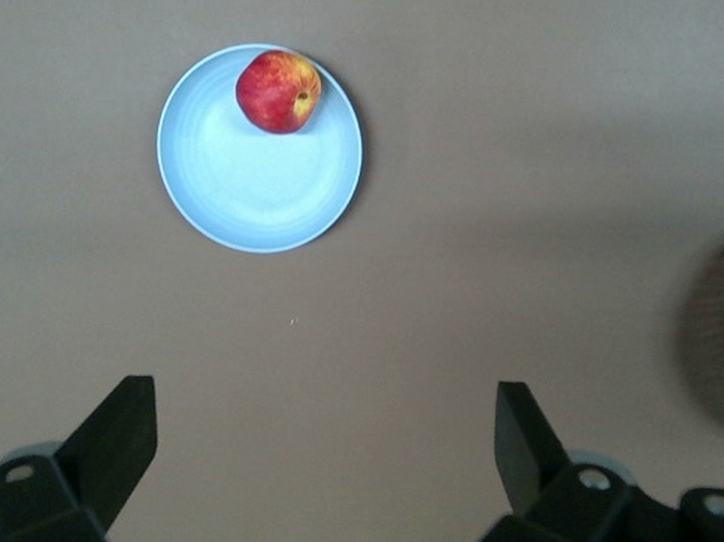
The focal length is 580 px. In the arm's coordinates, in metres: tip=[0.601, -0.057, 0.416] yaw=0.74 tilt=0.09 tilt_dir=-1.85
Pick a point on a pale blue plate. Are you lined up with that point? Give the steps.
Pale blue plate: at (257, 190)
Going straight down, the gripper lands at: (384, 201)
Offset right in the picture ≈ -0.127 m
Offset up in the picture ≈ 0.013 m
Picture right, in the arm's axes = (cos(yaw), sin(yaw)) = (cos(0.74), sin(0.74)) = (0.738, 0.674)
Picture up, in the arm's axes = (-sin(yaw), cos(yaw)) = (-0.674, 0.738)
Move = offset right × picture right + offset up × picture up = -0.127 × (0.738, 0.674) + 0.013 × (-0.674, 0.738) = (-0.102, -0.076) m
Target = tip + move = (0.601, -0.057) + (-0.102, -0.076) = (0.499, -0.133) m
Length of the move = √((-0.102)² + (-0.076)²) = 0.127 m
Lined up (within 0.02 m)? 0.127 ≥ 0.02, so no
